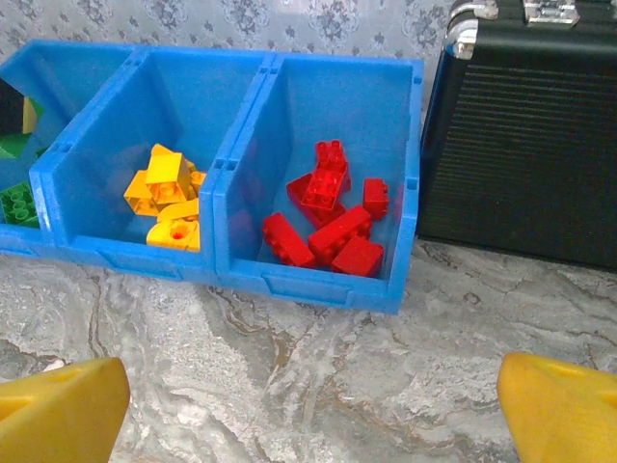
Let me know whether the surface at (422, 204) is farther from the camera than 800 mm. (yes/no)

no

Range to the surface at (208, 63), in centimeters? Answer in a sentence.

The distance between the lens and the surface at (208, 63) is 41.0 cm.

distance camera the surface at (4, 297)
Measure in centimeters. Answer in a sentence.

Looking through the camera, the surface at (4, 297) is about 37.0 cm away.

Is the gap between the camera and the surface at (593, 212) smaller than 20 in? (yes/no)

yes

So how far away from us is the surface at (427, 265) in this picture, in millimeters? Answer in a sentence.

Relative to the camera, the surface at (427, 265) sits at a depth of 365 mm.

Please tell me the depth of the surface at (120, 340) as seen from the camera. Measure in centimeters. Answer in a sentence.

Seen from the camera, the surface at (120, 340) lies at a depth of 33.7 cm.

